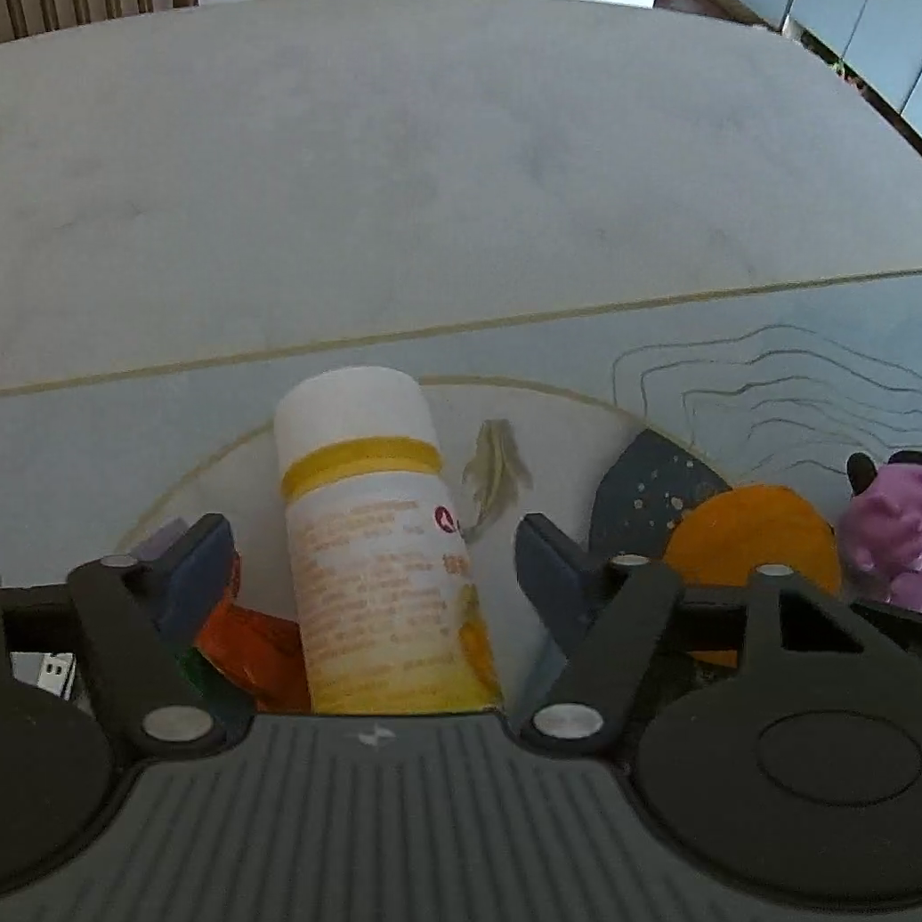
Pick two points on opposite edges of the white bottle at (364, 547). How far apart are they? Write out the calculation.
Real size ~ 4.2 cm
Edges: (290, 560), (460, 531)
Size in pixels = sqrt((460 - 290)**2 + (560 - 531)**2) = 172 px
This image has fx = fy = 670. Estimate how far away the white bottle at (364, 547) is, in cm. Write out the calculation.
Distance from the camera = focal length * real size / size in pixels = 670 * 4.2 / 172 = 16.4 cm
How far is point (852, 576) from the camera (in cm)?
18.0
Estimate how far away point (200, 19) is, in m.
0.390
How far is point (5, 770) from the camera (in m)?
0.047
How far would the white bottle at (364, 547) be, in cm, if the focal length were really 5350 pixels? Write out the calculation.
Distance from the camera = focal length * real size / size in pixels = 5350 * 4.2 / 172 = 130.6 cm
